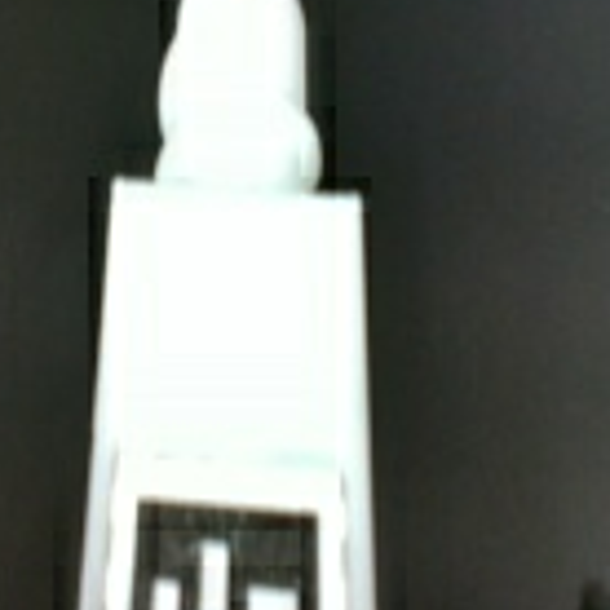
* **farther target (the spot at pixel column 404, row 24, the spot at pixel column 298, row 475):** the spot at pixel column 404, row 24
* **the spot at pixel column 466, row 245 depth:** 12.3 cm
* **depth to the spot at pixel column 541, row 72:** 13.4 cm
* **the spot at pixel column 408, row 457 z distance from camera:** 11.2 cm
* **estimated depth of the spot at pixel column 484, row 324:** 11.9 cm
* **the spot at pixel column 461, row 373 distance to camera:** 11.7 cm
